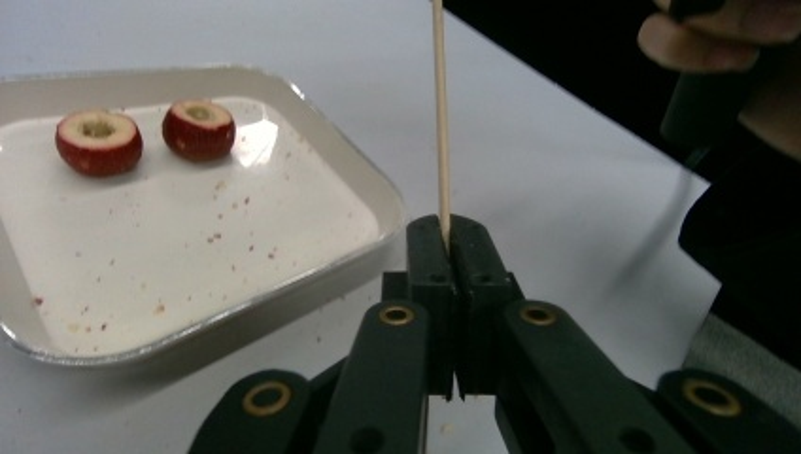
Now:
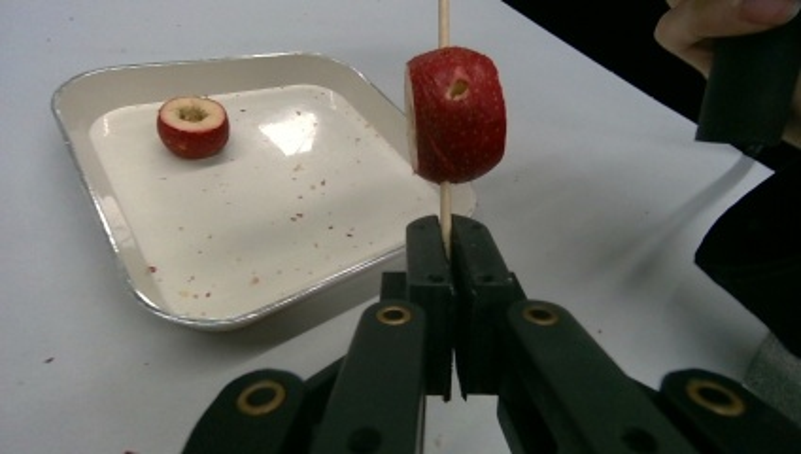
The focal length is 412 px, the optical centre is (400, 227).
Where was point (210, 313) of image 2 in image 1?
[104, 347]
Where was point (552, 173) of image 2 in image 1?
[491, 185]
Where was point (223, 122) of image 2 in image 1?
[134, 137]
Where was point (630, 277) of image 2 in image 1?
[563, 288]
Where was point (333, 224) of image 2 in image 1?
[254, 244]
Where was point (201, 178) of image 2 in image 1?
[107, 198]
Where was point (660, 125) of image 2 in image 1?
[599, 137]
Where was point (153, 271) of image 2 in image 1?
[39, 303]
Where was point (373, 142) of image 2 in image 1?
[304, 157]
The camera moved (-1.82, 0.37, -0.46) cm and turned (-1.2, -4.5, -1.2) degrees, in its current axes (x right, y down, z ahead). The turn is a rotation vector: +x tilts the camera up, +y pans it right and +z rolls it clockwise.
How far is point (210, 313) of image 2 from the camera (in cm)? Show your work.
Match in image 1: (104, 347)
Lens distortion: small
With the camera's turn undone = (104, 347) rotated by (1.2, 4.5, 1.2) degrees = (150, 326)
Shift in x = 150 - 210 = -60 px
Pixels from centre = 150 - 400 = -250 px
Depth = (focal length · move right - pixels from centre · move ahead) / shift = (412 · (-1.82) - (-250) · (-0.46)) / (-60) = (-749.84 - 115) / (-60) = -864.84 / (-60) = 14.4 cm
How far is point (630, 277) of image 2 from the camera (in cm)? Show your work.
Match in image 1: (563, 288)
Lens distortion: small
With the camera's turn undone = (563, 288) rotated by (1.2, 4.5, 1.2) degrees = (600, 285)
Shift in x = 600 - 630 = -30 px
Pixels from centre = 600 - 400 = 200 px
Depth = (focal length · move right - pixels from centre · move ahead) / shift = (412 · (-1.82) - 200 · (-0.46)) / (-30) = (-749.84 - (-92)) / (-30) = -657.84 / (-30) = 21.9 cm
